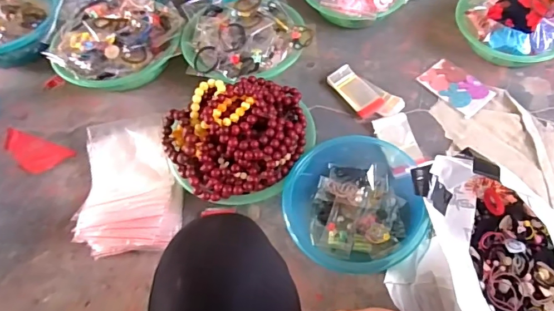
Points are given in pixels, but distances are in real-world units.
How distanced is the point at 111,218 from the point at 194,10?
1.483 ft

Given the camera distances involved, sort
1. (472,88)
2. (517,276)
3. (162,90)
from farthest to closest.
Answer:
1. (162,90)
2. (472,88)
3. (517,276)

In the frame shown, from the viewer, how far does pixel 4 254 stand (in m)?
0.798

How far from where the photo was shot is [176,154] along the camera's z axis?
74.0cm

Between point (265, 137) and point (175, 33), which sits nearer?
point (265, 137)

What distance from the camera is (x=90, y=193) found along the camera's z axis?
0.792 metres

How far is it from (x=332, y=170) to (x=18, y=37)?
669mm

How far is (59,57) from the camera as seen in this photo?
0.891 metres

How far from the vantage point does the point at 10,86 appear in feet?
3.216

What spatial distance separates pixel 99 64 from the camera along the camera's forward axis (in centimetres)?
87.2

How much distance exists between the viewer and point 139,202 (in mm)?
747

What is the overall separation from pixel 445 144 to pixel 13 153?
0.776 m

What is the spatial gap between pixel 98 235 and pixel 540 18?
2.837 feet

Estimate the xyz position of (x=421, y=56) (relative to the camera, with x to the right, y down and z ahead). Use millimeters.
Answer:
(316, -217, 925)

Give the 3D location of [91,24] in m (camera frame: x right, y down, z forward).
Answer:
(-0.330, -0.242, 0.868)

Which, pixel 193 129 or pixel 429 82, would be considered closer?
pixel 193 129

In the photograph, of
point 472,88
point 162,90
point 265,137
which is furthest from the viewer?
point 162,90

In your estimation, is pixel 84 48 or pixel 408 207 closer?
pixel 408 207

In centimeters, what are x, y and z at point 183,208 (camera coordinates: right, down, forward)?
(-15.0, 8.6, 78.8)

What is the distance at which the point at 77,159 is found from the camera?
86.1 centimetres

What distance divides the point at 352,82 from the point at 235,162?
31.6 centimetres

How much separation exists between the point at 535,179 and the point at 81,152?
81.4cm

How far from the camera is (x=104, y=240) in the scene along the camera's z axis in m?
0.732
